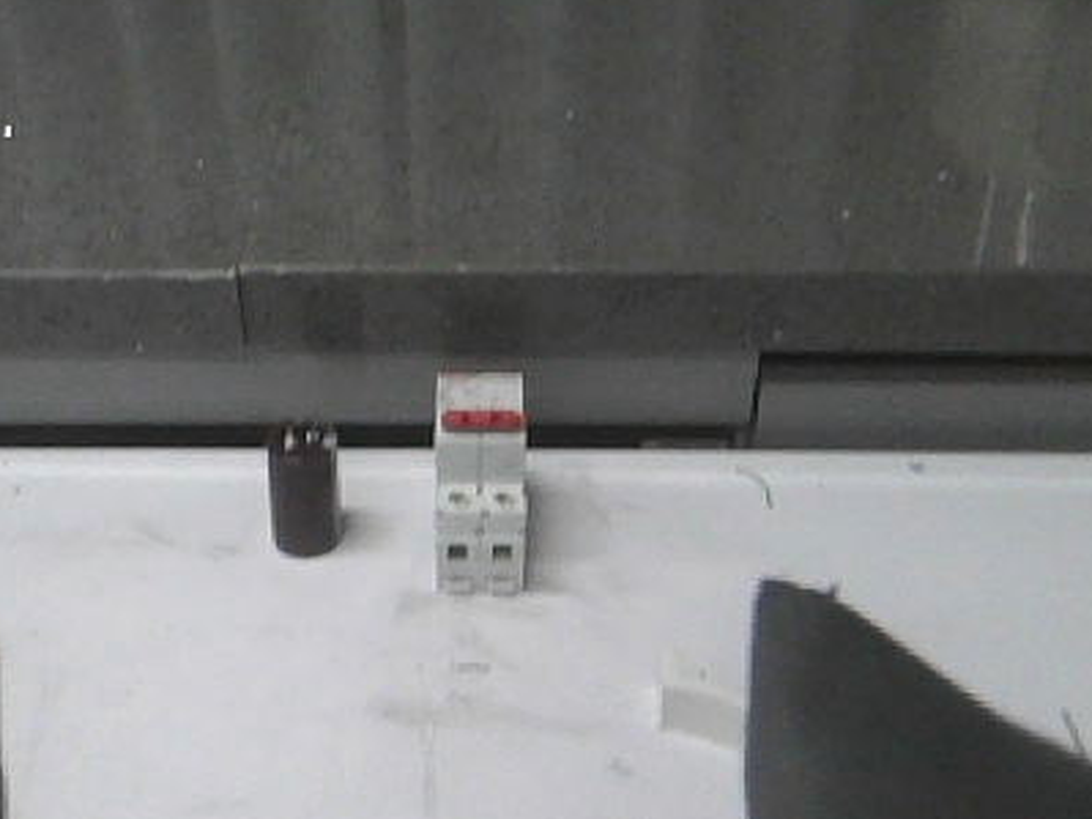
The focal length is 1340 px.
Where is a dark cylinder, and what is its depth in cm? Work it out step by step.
Position in the image: (302, 447)
Opposite edges: (300, 426), (308, 554)
Size in the image = √((308 − 300)² + (554 − 426)²) = 128 px
Actual size ≈ 5.6 cm
Distance = focal length × actual size ÷ size in the image = 1340 × 5.6 ÷ 128 = 58.6 cm
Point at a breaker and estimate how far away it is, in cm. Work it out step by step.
Position in the image: (480, 406)
Opposite edges: (481, 373), (481, 590)
Size in the image = 590 − 373 = 217 px
Actual size ≈ 8.6 cm
Distance = focal length × actual size ÷ size in the image = 1340 × 8.6 ÷ 217 = 53.1 cm
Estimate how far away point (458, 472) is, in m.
0.525
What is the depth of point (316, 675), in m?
0.507
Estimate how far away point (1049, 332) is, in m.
0.551
